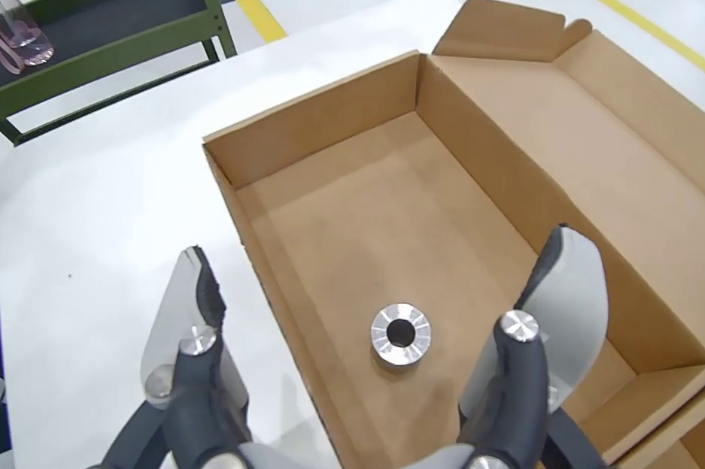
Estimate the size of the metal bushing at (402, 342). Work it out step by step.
True size: about 3.8 cm
Opposite edges: (393, 305), (408, 366)
Size in the image = sqrt((408 - 393)^2 + (366 - 305)^2) = 63 px
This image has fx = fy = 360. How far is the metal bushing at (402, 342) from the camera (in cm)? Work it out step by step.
Distance from the camera = focal length * true size / size in the image = 360 * 3.8 / 63 = 21.7 cm
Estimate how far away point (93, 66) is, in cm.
72.0
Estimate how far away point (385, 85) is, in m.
0.331
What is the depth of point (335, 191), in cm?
33.5
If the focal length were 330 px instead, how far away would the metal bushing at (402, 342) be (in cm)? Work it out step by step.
Distance from the camera = focal length * true size / size in the image = 330 * 3.8 / 63 = 19.9 cm
